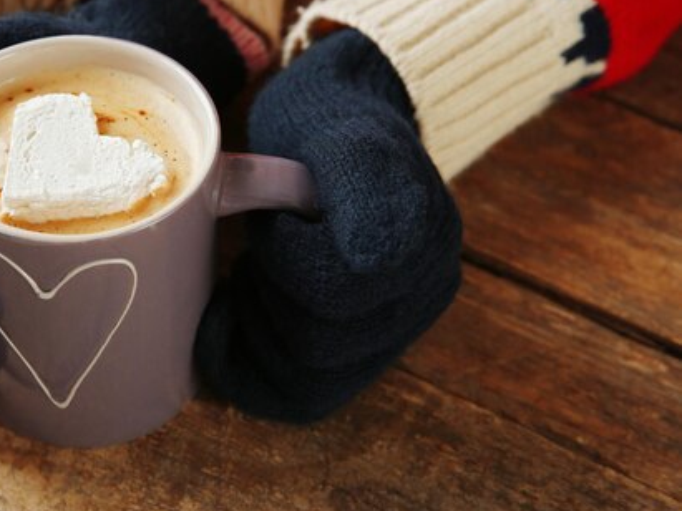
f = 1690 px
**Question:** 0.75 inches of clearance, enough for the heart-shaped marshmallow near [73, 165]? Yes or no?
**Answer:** no

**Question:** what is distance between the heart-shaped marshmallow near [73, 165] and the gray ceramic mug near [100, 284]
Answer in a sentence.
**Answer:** As the crow flies, the heart-shaped marshmallow near [73, 165] to the gray ceramic mug near [100, 284] is 1.3 inches.

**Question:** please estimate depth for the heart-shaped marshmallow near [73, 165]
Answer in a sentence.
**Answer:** In camera coordinates, the heart-shaped marshmallow near [73, 165] has a depth of 18.2 inches.

